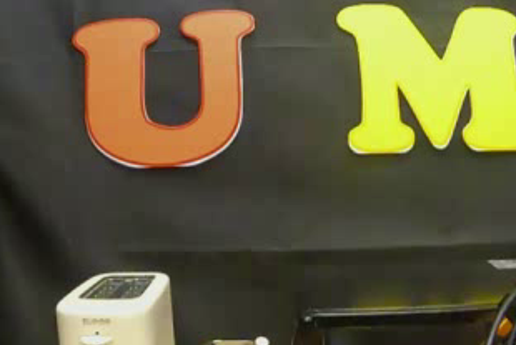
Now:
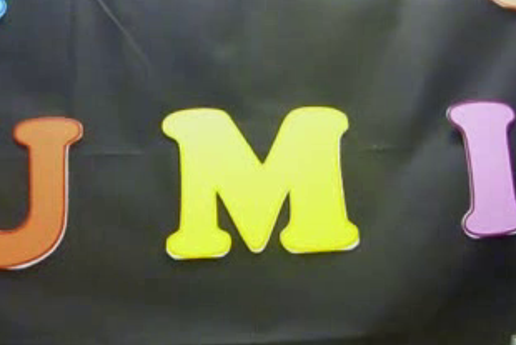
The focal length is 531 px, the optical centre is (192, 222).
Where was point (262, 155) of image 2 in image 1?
[439, 51]
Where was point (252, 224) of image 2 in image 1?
[434, 119]
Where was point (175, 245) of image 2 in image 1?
[358, 139]
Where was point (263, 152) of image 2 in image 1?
[441, 48]
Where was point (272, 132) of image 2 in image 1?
[447, 29]
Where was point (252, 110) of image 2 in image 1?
[424, 8]
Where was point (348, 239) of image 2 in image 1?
out of view
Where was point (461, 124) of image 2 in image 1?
out of view
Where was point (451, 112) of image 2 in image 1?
out of view
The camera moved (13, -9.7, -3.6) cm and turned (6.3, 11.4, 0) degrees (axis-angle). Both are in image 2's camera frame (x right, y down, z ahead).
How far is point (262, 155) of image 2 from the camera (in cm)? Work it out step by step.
Same point in image 1: (439, 51)
Lens distortion: too large to triangulate
Depth by eye ≈ 94.1 cm
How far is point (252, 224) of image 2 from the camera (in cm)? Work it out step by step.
Same point in image 1: (434, 119)
Lens distortion: too large to triangulate
Depth by eye ≈ 91.6 cm
